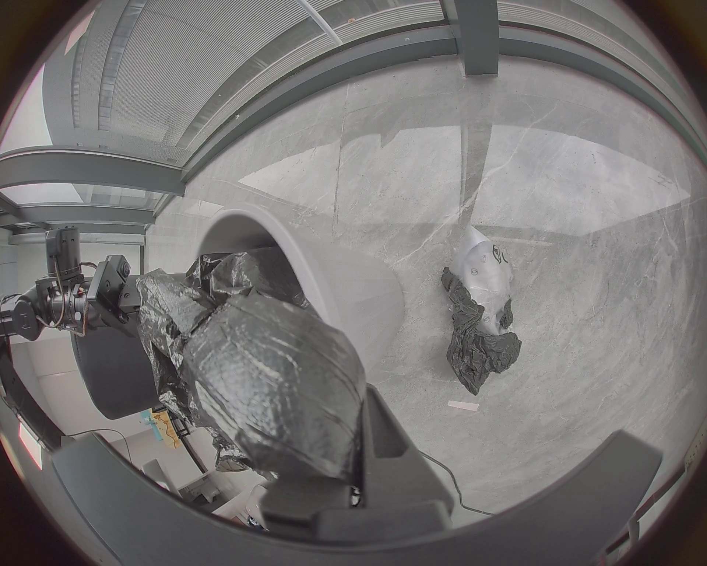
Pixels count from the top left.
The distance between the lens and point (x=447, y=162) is 259mm.
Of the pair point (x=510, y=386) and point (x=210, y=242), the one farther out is point (x=510, y=386).
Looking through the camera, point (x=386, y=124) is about 301mm away.
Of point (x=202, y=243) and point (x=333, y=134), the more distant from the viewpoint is point (x=333, y=134).
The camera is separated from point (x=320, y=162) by 376mm.
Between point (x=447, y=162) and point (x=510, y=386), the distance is 376mm.
